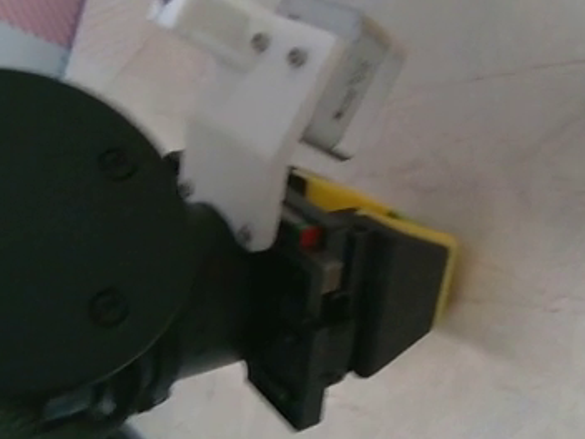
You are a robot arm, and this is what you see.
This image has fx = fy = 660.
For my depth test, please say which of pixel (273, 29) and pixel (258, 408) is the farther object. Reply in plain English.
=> From the camera's viewpoint, the farther of pixel (273, 29) and pixel (258, 408) is pixel (258, 408).
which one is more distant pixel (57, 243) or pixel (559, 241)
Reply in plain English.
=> Comparing pixel (57, 243) with pixel (559, 241), the object at greater depth is pixel (559, 241).
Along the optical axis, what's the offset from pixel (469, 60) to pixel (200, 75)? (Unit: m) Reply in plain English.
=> Compared with pixel (469, 60), pixel (200, 75) is farther from the lens by 0.19 m.
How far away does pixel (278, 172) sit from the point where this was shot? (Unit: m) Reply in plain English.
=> Along the camera's viewing axis, pixel (278, 172) is 0.19 m out.
